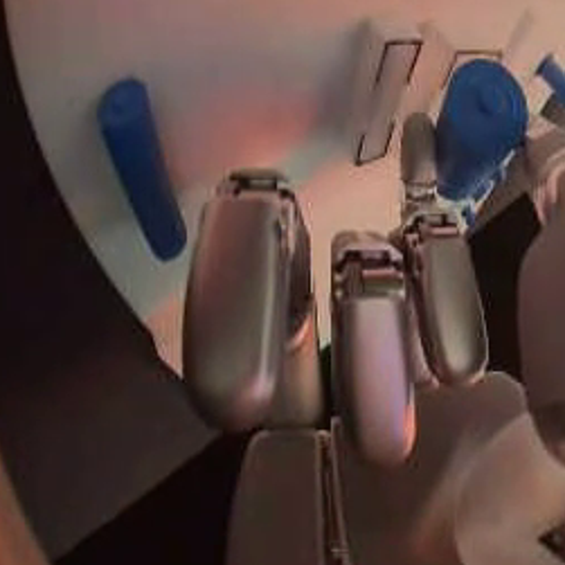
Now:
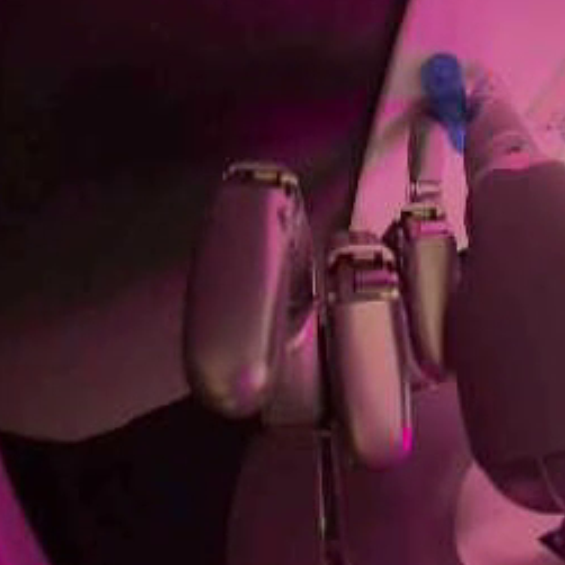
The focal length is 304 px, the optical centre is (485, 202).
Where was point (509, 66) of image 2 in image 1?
[236, 106]
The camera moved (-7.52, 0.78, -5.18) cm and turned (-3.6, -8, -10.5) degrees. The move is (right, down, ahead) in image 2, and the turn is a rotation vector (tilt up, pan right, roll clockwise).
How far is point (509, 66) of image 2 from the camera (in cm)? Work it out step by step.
Match in image 1: (236, 106)
Lens distortion: too large to triangulate
Estimated depth ≈ 13.8 cm
